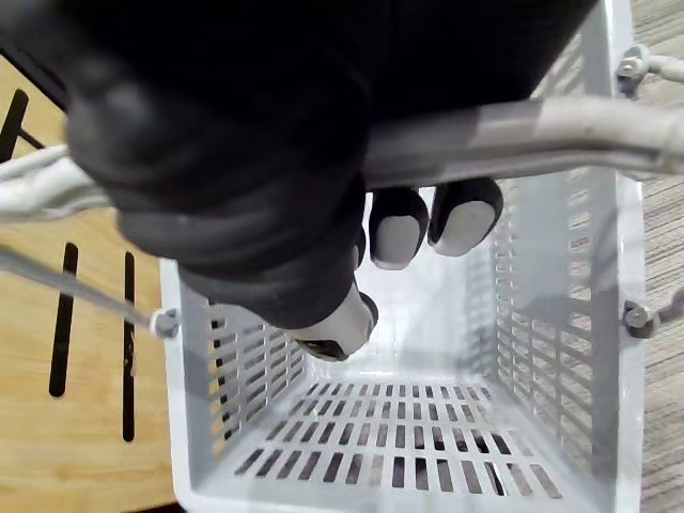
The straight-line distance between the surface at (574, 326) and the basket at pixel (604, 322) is 3.0 cm.
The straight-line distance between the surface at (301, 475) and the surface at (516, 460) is 15.5 cm.
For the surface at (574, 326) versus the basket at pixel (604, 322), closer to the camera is the basket at pixel (604, 322).
